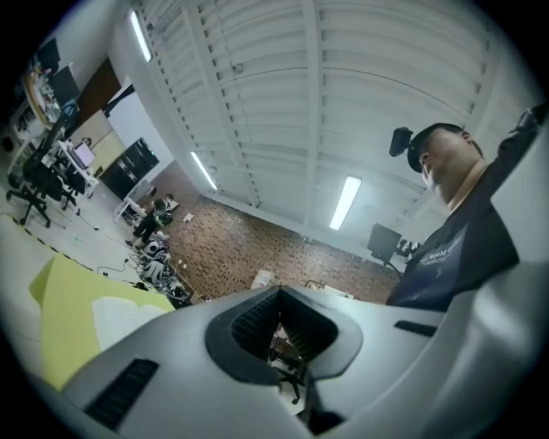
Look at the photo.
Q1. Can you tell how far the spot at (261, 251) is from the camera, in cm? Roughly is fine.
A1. 287 cm

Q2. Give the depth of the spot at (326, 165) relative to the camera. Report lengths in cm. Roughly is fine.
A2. 180 cm

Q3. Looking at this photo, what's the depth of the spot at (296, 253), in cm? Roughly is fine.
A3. 276 cm

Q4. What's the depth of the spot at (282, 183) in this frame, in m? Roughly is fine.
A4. 2.58 m

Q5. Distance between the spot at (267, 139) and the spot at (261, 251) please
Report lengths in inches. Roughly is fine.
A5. 89 in

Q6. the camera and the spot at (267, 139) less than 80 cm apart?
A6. No

